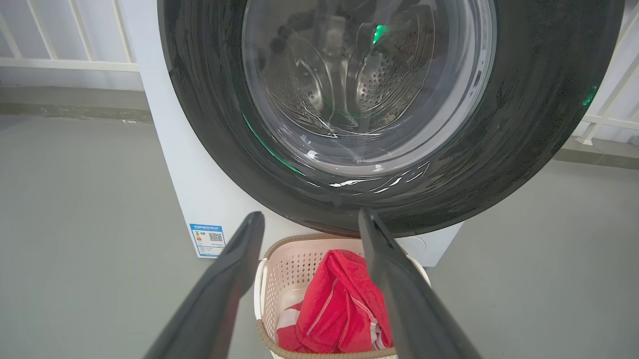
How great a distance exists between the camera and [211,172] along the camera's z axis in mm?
404

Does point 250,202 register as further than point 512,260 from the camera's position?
No

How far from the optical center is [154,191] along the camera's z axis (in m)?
0.703

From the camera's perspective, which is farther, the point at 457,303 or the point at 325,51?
the point at 457,303

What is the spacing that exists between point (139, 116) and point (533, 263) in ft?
4.468

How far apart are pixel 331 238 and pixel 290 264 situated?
101 millimetres

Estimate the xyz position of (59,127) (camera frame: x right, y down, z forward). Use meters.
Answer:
(-0.962, -0.175, 0.858)

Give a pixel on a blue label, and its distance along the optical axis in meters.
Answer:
(208,239), 0.508 meters

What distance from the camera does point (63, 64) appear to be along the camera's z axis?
85.2cm

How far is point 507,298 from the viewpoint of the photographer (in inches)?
20.59

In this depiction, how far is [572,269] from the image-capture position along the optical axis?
1.968 ft

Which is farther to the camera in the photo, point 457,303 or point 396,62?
point 457,303

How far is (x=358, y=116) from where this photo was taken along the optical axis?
381mm

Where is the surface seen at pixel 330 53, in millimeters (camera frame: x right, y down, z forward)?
(16, -165, 328)

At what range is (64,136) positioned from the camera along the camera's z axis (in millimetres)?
830

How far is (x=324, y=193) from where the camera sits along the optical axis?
39.0 centimetres

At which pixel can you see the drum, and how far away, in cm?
[370, 85], 35.1 cm

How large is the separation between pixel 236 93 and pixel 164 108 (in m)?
0.109

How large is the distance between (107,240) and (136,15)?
53.8 cm
